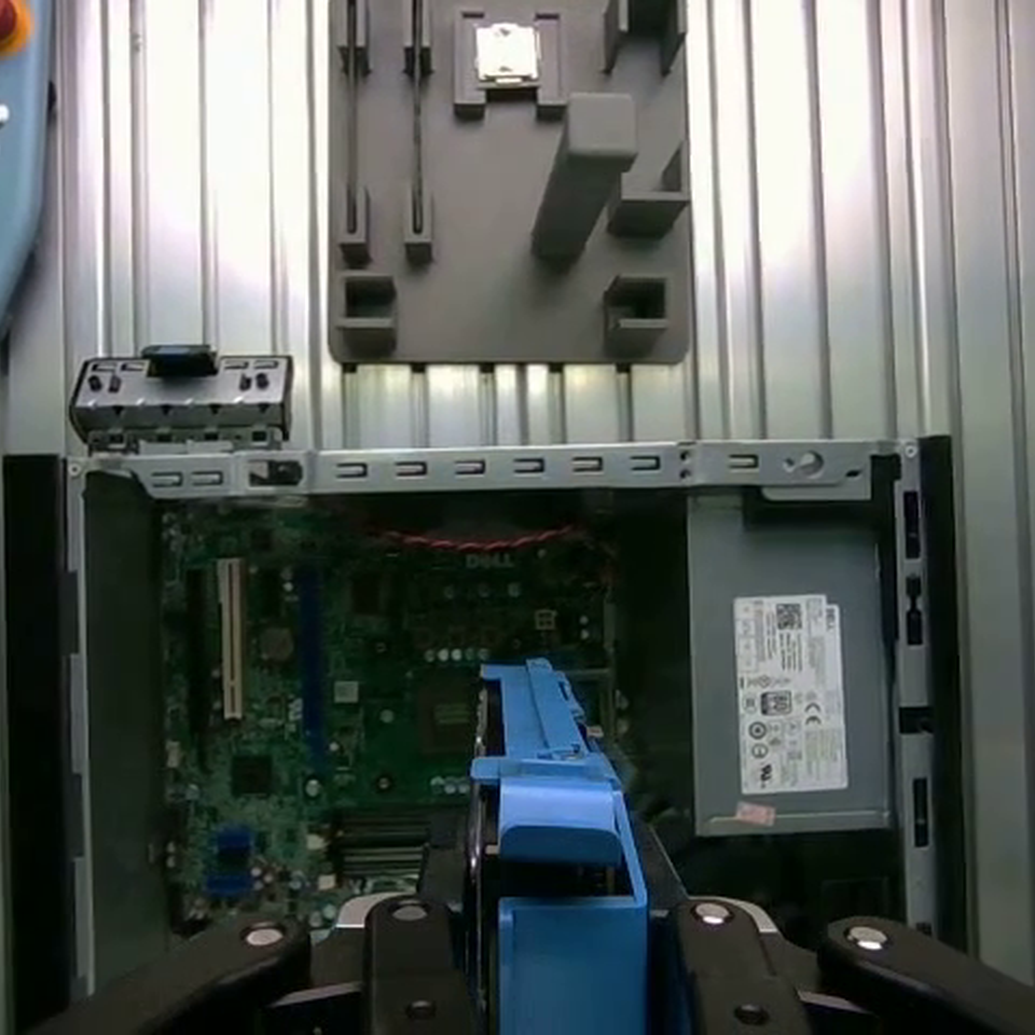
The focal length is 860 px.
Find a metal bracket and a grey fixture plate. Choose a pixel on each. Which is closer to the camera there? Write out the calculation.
Metal bracket: at (180, 399), depth ~ 35.2 cm
Grey fixture plate: at (507, 195), depth ~ 48.8 cm
Depths: 35.2 < 48.8
Closer: metal bracket
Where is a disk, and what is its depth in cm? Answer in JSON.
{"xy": [553, 852], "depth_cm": 12.0}
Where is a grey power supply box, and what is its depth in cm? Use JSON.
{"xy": [790, 693], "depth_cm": 33.6}
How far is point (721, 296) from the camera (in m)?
0.503
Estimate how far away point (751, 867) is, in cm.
48.0
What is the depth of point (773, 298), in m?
0.503
